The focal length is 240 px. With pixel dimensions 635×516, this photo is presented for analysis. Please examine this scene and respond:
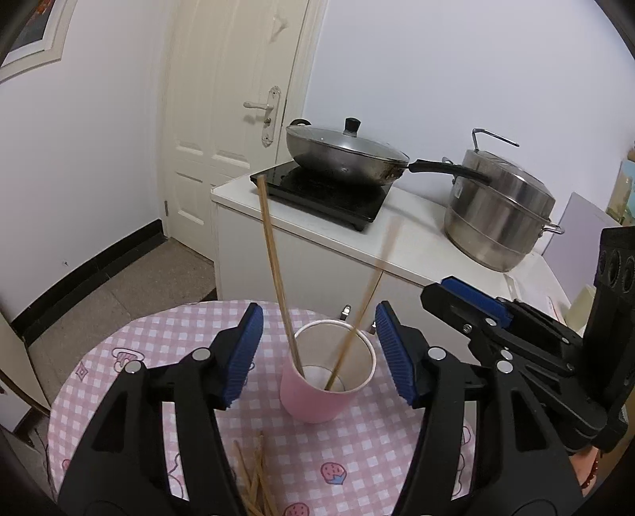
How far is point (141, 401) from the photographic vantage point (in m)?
0.048

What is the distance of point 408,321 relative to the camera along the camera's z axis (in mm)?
451

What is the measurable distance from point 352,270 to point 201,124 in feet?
3.509

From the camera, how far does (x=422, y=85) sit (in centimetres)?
62.5

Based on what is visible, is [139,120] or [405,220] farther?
[139,120]

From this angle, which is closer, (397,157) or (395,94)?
(397,157)

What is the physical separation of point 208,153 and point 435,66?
106.3 cm

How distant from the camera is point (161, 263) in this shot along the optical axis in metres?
1.298

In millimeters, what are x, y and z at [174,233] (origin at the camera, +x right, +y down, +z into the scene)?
(-1001, -82, 1484)

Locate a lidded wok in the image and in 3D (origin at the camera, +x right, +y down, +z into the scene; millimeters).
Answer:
(341,155), at (44, -179, 468)

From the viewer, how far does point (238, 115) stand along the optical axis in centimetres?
92.2

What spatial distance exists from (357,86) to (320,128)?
27.4 cm

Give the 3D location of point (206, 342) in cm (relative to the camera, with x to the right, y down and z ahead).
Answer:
(-15.1, 13.1, 28.7)

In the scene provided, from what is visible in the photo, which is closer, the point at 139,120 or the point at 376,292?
the point at 376,292

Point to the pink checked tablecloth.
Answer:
(357, 457)

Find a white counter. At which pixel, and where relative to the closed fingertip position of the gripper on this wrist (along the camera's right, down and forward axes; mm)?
(417,246), offset (205, -31, 359)

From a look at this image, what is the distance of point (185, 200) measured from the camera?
4.261 ft

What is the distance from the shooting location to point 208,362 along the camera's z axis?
2.78 inches

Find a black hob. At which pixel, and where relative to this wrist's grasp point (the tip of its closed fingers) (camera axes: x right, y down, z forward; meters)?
[326, 191], offset (0.014, -0.151, 0.392)

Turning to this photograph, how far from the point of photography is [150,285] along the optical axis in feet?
3.702

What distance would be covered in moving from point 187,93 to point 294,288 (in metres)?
1.158

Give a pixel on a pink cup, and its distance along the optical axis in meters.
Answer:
(318, 401), 0.181 meters

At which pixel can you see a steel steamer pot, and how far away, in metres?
(500, 214), 0.422 metres
